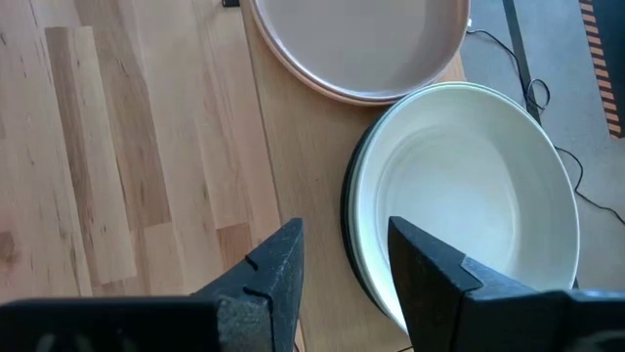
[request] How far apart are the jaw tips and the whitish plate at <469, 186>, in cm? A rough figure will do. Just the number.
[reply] 19
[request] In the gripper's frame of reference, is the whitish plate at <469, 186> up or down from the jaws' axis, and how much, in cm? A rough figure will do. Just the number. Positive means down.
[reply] 4
